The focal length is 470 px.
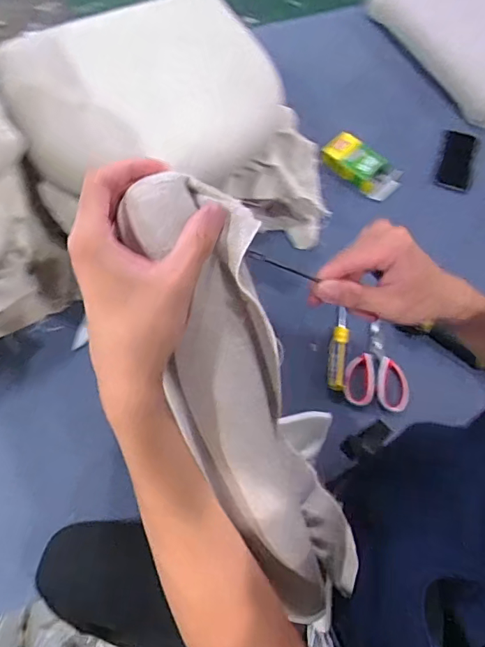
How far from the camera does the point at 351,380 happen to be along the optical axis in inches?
31.89

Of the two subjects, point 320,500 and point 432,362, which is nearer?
point 320,500

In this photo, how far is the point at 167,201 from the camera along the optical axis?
302mm

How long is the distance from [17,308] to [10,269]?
6.3 cm

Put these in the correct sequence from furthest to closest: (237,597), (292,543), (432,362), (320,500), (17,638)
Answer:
(17,638) → (432,362) → (320,500) → (292,543) → (237,597)

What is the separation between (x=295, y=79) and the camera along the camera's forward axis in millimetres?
1124

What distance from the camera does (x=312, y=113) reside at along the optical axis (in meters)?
1.13

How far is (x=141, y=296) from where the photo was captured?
0.28m

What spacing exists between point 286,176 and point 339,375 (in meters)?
0.35

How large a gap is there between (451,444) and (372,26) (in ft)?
3.38

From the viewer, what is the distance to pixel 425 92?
1116 millimetres

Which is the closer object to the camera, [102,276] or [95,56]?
[102,276]

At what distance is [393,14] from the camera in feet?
4.00

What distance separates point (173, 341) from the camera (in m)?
0.29

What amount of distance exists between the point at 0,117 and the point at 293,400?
1.999 ft

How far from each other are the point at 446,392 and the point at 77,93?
78.9cm

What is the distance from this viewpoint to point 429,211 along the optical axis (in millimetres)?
940

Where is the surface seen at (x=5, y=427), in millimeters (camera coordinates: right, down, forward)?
(-377, 165, 750)

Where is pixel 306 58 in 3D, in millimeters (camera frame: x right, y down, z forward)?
(151, -625, 1104)

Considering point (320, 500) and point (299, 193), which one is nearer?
point (320, 500)

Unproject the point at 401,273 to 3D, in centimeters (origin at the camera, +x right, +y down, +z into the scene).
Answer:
(12.1, -3.8, 35.7)

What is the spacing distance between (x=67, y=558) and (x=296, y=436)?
1.139 ft

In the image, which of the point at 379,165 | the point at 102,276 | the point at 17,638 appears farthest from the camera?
the point at 17,638
